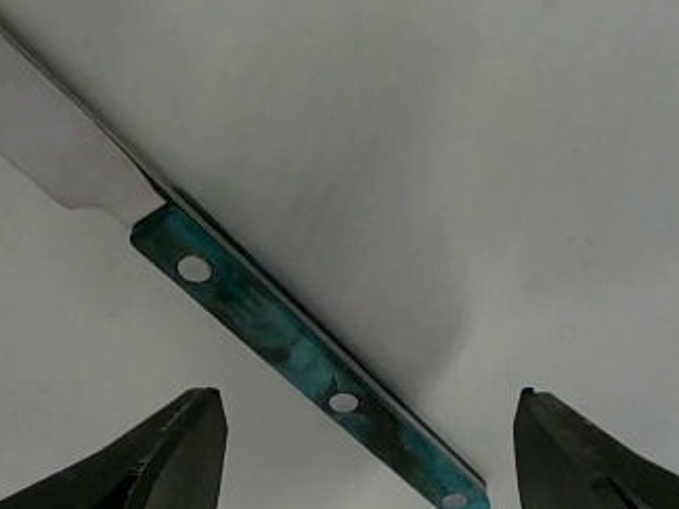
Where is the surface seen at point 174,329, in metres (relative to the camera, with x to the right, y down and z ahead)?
(-0.034, 0.016, 0.174)

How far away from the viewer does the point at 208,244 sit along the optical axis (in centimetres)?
15.2

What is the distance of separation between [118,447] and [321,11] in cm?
7.1

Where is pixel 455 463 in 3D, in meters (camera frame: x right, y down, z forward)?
(0.028, 0.050, 0.193)

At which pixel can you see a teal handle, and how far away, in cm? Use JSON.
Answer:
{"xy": [307, 371], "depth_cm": 17.2}

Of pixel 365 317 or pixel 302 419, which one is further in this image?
pixel 302 419

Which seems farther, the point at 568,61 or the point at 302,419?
the point at 302,419

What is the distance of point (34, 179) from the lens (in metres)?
0.149

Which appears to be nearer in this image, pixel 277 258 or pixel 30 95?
pixel 30 95

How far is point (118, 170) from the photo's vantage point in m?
0.148

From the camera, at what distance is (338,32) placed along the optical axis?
0.428ft

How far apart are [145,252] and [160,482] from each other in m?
0.057

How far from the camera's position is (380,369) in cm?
18.1

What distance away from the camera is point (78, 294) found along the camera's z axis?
0.168m

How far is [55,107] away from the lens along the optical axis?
0.460 feet

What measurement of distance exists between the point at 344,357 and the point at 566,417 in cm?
5.9

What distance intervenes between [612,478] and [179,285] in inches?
3.56

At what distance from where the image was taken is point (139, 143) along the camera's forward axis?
0.145m
